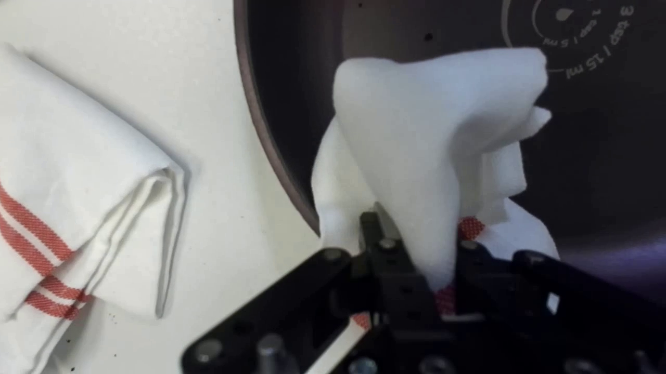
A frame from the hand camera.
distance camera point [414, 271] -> 11.1 cm
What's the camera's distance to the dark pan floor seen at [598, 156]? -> 19.9 cm
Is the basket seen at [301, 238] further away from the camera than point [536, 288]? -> Not found
